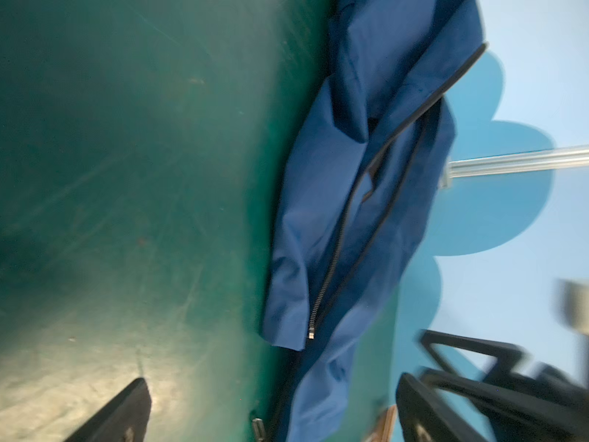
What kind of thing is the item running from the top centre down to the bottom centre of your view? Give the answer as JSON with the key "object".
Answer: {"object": "jacket"}
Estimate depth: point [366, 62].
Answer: Roughly 28.9 centimeters from the viewpoint.
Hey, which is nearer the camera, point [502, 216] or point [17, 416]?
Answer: Point [17, 416], it seems.
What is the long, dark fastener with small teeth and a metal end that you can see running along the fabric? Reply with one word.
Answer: Zipper
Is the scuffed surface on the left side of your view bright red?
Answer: No, the scuffed surface on the left is dark green.
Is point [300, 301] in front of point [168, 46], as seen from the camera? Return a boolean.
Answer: False
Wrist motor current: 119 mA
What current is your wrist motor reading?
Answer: My wrist motor current reads 119 mA.
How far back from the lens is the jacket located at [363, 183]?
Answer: 26.6 centimeters, roughly.
